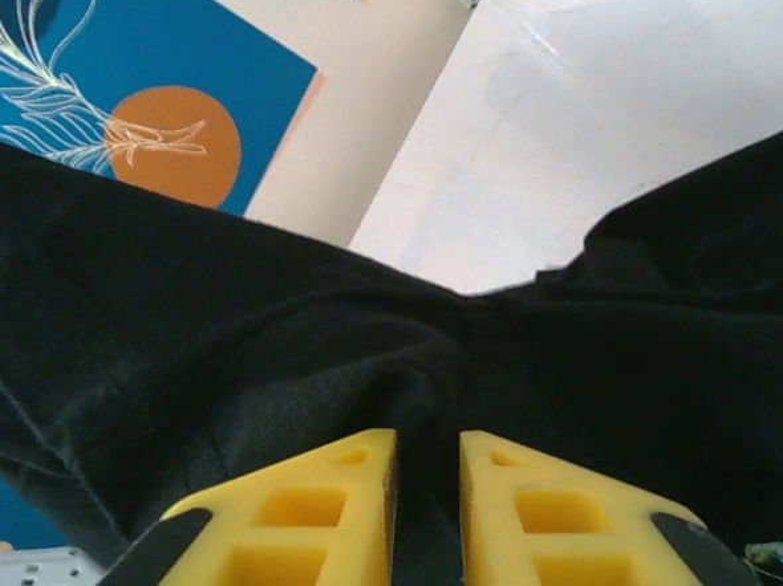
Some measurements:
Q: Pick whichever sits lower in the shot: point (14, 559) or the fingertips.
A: In the shot, point (14, 559) appears lower than the fingertips.
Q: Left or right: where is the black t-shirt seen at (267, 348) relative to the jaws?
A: My answer: left.
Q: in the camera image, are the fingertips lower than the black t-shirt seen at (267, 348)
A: Yes.
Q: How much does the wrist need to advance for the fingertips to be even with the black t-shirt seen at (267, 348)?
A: Roughly 1.5in ahead of the tips.
